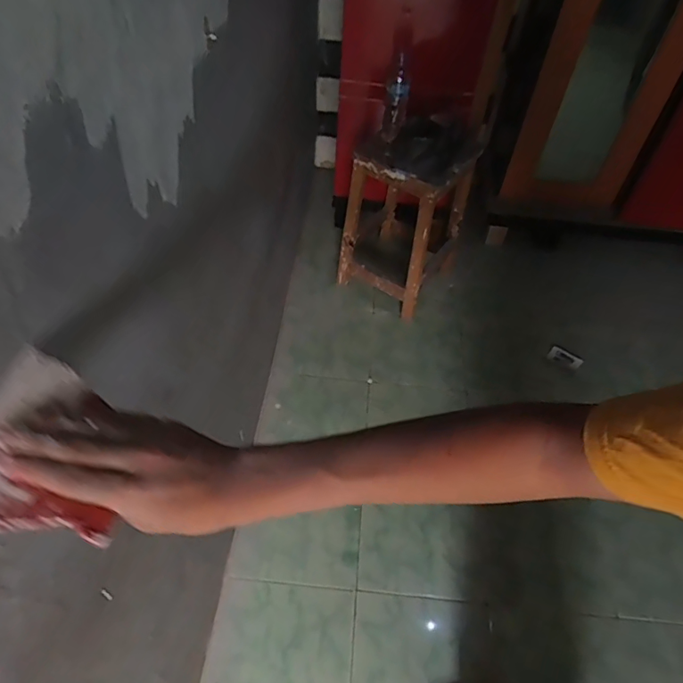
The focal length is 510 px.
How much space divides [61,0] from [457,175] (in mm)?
1214

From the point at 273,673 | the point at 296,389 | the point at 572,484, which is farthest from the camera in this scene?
the point at 296,389

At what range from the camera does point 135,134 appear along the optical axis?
52.5cm

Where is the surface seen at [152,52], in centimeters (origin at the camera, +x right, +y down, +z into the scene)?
(-20.7, -31.6, 55.5)

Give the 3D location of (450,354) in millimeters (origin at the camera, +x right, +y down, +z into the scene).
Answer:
(339, 40, 1576)

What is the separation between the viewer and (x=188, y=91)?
0.66 m

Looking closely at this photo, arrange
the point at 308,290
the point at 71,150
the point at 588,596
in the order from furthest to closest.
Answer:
1. the point at 308,290
2. the point at 588,596
3. the point at 71,150

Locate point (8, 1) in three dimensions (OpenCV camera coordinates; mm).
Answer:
(-214, -219, 327)

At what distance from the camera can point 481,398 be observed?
1534 millimetres

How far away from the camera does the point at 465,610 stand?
1.15 m

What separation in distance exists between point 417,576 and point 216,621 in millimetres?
459

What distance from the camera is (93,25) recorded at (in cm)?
42.7

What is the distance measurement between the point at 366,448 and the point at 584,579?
3.424 ft

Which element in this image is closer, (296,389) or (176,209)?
(176,209)

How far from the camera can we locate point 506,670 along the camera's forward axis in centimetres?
105.4

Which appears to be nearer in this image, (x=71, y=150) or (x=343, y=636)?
(x=71, y=150)

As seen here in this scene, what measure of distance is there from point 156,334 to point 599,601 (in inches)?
44.86

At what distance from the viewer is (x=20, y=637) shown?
0.41 m

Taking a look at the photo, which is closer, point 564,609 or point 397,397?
point 564,609

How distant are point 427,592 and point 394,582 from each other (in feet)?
0.25

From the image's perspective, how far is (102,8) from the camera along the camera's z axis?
44.6cm

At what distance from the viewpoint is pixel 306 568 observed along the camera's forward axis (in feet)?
3.86

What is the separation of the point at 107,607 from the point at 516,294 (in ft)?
5.51
